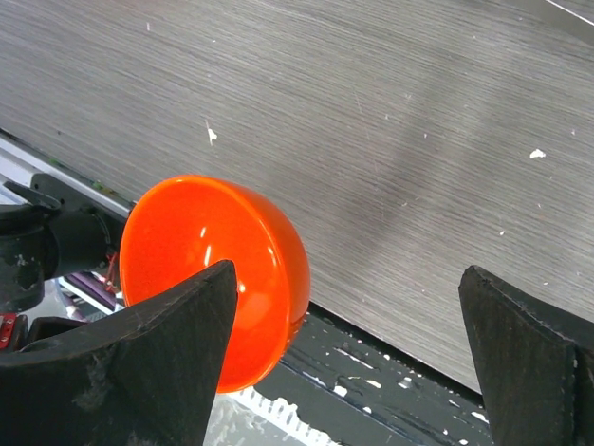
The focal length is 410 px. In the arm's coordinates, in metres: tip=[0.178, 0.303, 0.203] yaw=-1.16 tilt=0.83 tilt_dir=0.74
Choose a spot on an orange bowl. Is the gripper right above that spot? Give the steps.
Orange bowl: at (202, 222)
Going straight down, the gripper lands at: (429, 223)
Offset right in the image ≈ -0.102 m
Offset up in the image ≈ 0.011 m
Image right, in the arm's axes = (cos(yaw), sin(yaw)) = (cos(-1.16), sin(-1.16)) = (0.399, -0.917)
Image up, in the arm's axes = (-sin(yaw), cos(yaw)) = (0.917, 0.399)
Move = offset right * image right + offset up * image up = -0.102 * (0.399, -0.917) + 0.011 * (0.917, 0.399) = (-0.031, 0.098) m
Target = tip + move = (0.178, 0.303) + (-0.031, 0.098) = (0.147, 0.401) m
Length of the move = sqrt((-0.031)^2 + 0.098^2) = 0.103 m
Lined up (within 0.02 m)? 0.103 >= 0.02, so no
